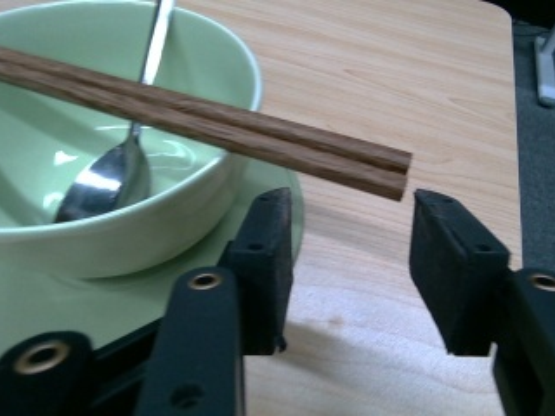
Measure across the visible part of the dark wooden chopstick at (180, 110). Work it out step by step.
Actual span ≈ 1.2 cm
Edges: (174, 133), (185, 94)
Span in pixels = √((185 − 174)² + (133 − 94)²) = 41 px
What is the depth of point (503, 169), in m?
0.222
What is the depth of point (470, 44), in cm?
30.7
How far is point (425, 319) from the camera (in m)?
0.161
